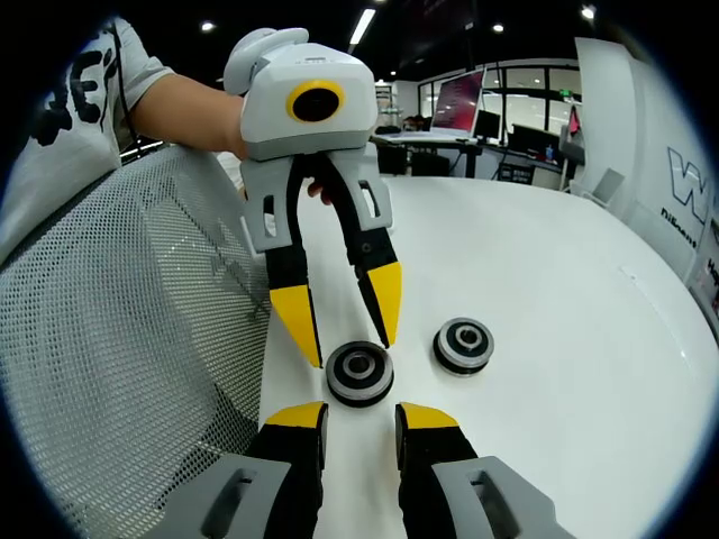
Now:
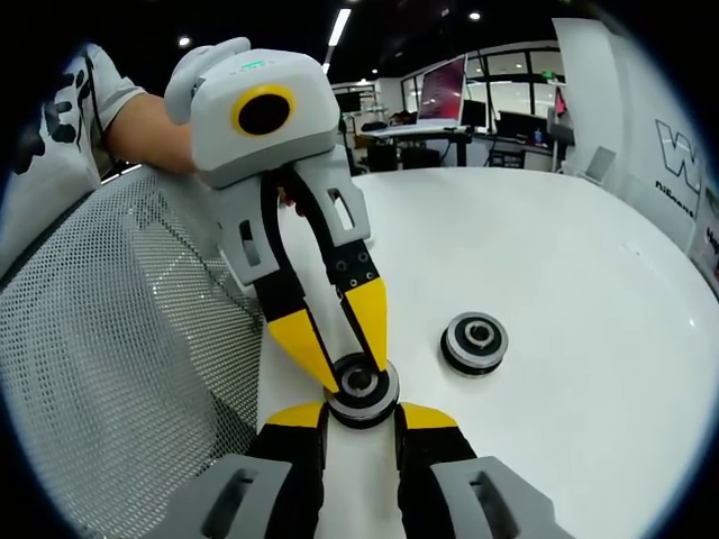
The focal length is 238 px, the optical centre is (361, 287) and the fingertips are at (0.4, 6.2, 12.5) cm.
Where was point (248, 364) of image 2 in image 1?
[247, 351]
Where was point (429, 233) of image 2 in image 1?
[432, 240]
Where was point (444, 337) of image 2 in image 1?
[436, 338]
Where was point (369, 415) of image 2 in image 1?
[365, 395]
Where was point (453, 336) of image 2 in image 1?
[444, 338]
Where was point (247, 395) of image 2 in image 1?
[245, 381]
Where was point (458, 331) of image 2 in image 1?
[450, 334]
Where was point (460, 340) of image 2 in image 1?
[450, 342]
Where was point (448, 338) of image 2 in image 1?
[440, 339]
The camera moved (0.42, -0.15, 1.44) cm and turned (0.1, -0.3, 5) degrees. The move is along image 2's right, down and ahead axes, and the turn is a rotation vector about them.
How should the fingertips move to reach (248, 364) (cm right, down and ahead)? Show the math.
Match in image 1: (247, 351)
Lens distortion: too large to triangulate
Estimated depth ~ 19.5 cm
Right of the camera ~ -10.4 cm
Down from the camera ~ 7.2 cm
From the fingertips = (right, down, depth) - fingertips = (-10.4, 7.2, 19.5) - (0.4, 6.2, 12.5) = (-10.8, 1.0, 7.0) cm
Would the fingertips close on that exact spot? no
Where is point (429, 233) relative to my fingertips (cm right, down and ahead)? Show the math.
Match in image 1: (432, 240)
Lens distortion: small
Corrected for the turn = (432, 240) rotated by (-0.1, 0.3, -5) degrees = (429, 234)
Shift in y = 234 - 233 = 1 px, too small to triangulate
Estimated depth ~ 27.3 cm
Right of the camera ~ 8.2 cm
Down from the camera ~ -6.5 cm
From the fingertips = (right, down, depth) - fingertips = (8.2, -6.5, 27.3) - (0.4, 6.2, 12.5) = (7.8, -12.7, 14.8) cm
Would the fingertips close on that exact spot? no
